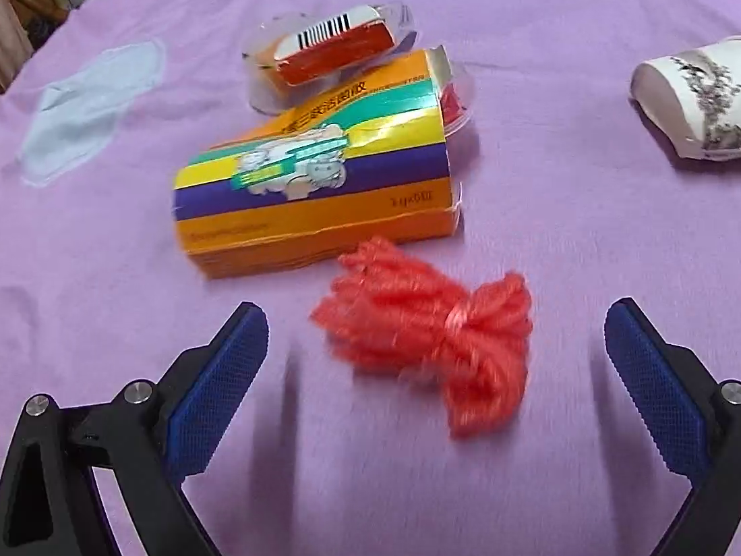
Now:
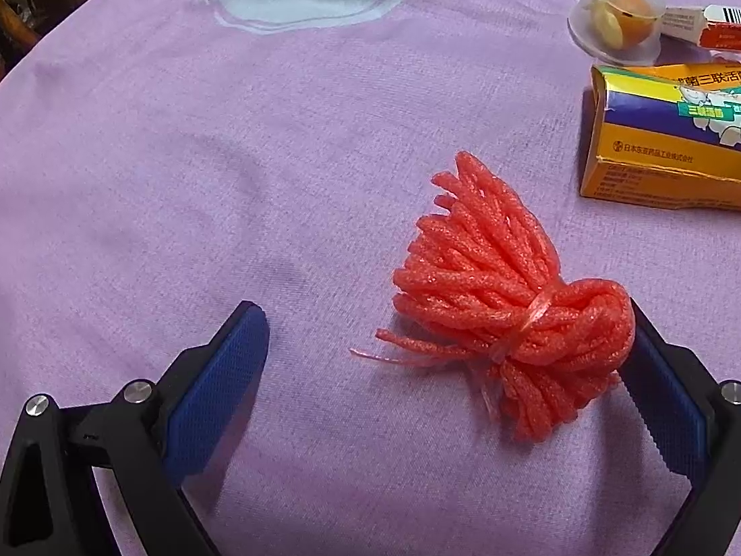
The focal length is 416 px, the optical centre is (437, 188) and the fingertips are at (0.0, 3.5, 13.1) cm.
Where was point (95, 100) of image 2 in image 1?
out of view
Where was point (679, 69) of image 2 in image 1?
[288, 116]
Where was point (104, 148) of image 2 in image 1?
out of view
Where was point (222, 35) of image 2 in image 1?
[23, 193]
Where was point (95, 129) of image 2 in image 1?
out of view
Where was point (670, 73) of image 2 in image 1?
[278, 125]
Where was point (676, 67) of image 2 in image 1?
[286, 115]
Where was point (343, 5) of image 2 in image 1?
[87, 142]
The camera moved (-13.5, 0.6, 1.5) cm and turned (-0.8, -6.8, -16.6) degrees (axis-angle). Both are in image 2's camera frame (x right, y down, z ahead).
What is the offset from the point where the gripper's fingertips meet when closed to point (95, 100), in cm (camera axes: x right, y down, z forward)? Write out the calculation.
Same point in image 1: out of view, so can't triangulate
Depth by eye ≈ 15.6 cm
Right of the camera ≈ -17.6 cm
Down from the camera ≈ -4.5 cm
Offset = (right, down, depth) - fingertips = (-17.6, -4.5, 15.6) - (0.0, 3.5, 13.1) = (-17.6, -8.0, 2.5) cm
Would the fingertips close on that exact spot? no
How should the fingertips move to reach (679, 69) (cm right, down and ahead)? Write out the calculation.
Same point in image 1: (288, 116)
Lens distortion: too large to triangulate
Depth by eye ≈ 15.3 cm
Right of the camera ≈ 10.5 cm
Down from the camera ≈ -5.2 cm
Offset = (right, down, depth) - fingertips = (10.5, -5.2, 15.3) - (0.0, 3.5, 13.1) = (10.5, -8.7, 2.2) cm
Would the fingertips close on that exact spot? no
